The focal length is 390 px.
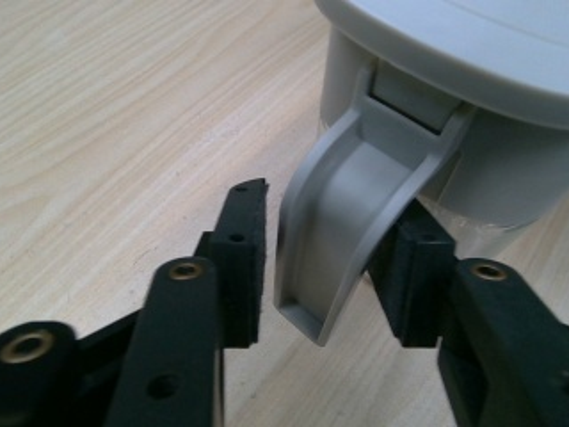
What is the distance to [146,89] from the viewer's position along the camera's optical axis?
0.721 ft

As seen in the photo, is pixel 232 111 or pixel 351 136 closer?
pixel 351 136

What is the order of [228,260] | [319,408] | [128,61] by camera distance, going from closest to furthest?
[228,260] → [319,408] → [128,61]

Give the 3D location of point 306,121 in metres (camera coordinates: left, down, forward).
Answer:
(-0.012, -0.049, 0.205)

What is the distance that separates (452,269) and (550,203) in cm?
2.7

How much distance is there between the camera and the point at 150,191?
7.21 inches

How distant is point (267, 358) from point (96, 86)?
17.9 cm

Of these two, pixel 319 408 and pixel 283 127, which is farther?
pixel 283 127

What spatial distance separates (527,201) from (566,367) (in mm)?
37

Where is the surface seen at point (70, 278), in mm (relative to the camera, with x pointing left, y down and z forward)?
(89, 27, 161)

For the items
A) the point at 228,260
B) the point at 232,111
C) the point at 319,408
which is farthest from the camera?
the point at 232,111

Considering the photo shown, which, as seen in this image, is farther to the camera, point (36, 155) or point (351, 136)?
point (36, 155)

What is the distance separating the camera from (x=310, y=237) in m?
0.080

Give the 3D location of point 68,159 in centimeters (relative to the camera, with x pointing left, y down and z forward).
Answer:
(10.8, -2.7, 19.4)

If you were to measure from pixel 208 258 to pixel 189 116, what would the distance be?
14.8 cm

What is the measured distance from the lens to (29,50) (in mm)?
238

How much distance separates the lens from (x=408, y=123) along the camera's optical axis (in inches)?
2.73

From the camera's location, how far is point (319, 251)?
0.081 m

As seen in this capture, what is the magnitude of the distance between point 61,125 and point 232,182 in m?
0.100

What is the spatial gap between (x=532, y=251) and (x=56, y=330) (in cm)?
17.7

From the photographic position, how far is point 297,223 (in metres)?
0.076

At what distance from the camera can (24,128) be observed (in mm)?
205

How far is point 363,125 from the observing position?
0.075 meters
